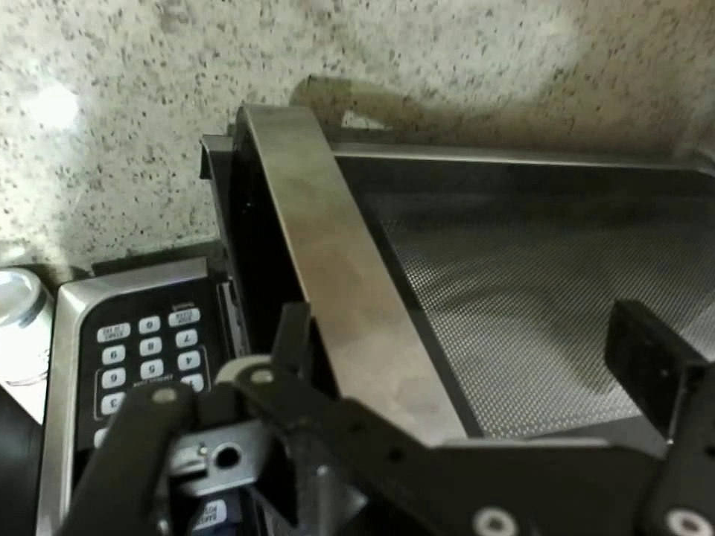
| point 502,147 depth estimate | 39.3cm |
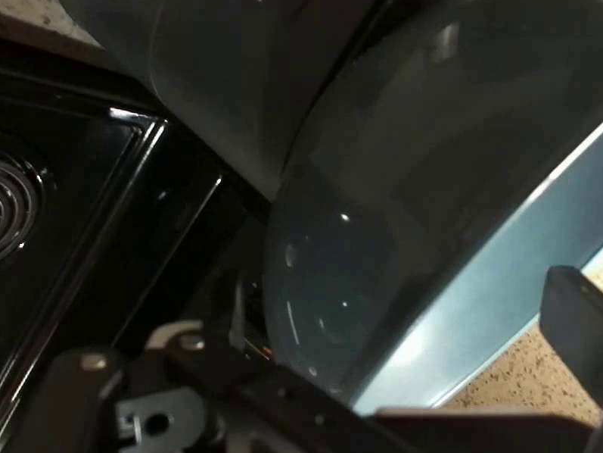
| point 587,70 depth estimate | 16.1cm |
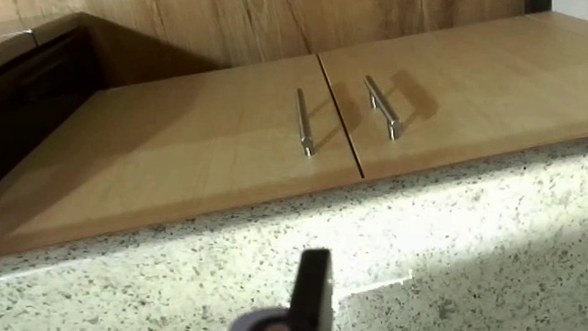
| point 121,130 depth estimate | 99.8cm |
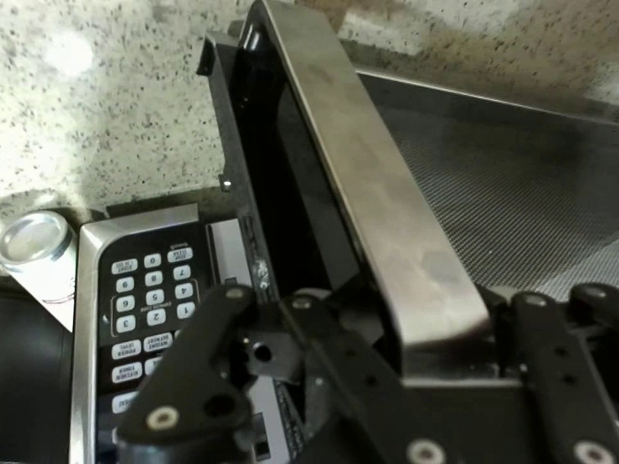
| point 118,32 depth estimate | 27.6cm |
